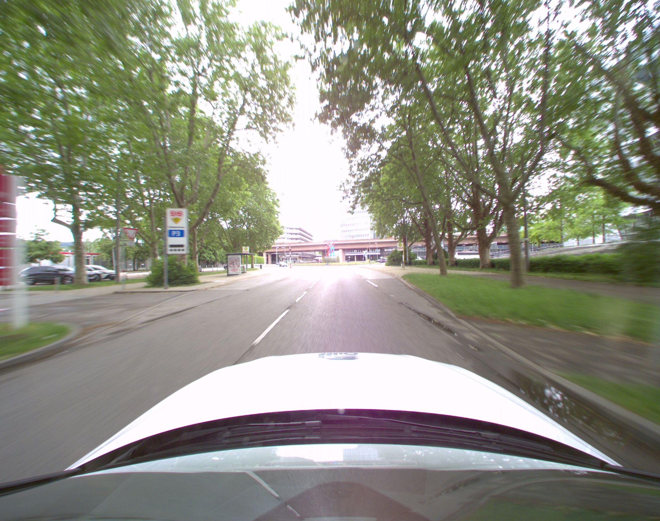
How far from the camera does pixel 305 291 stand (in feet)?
40.4

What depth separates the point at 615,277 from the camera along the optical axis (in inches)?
483

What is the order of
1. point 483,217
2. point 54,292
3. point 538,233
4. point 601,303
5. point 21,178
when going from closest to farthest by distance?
point 21,178 < point 601,303 < point 54,292 < point 483,217 < point 538,233

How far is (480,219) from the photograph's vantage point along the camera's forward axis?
2165 centimetres

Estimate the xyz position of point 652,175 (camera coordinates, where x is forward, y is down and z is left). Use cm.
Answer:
(1098, -369, -1415)

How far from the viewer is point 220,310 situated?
8.23m

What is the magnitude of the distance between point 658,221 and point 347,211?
17031 mm

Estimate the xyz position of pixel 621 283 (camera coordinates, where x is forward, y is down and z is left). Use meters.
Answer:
(11.43, 1.09, -13.30)

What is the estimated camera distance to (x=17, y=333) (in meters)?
5.40

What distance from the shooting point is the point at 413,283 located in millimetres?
13475

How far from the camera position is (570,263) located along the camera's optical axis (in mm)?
16058

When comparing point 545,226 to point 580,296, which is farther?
point 545,226

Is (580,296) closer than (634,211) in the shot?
Yes

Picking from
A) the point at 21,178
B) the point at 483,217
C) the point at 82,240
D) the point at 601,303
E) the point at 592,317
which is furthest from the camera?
the point at 483,217

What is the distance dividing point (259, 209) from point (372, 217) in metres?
25.7

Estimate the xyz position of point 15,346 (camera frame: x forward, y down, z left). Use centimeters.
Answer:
(466, 163, 603)

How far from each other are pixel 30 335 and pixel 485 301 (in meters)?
10.8

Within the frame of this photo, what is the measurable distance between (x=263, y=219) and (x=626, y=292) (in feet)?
135

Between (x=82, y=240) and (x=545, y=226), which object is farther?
(x=545, y=226)

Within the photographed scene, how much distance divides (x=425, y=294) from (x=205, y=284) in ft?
46.7

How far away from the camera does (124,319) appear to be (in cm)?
731

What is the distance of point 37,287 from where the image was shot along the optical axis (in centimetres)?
1664

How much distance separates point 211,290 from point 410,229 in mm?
37329
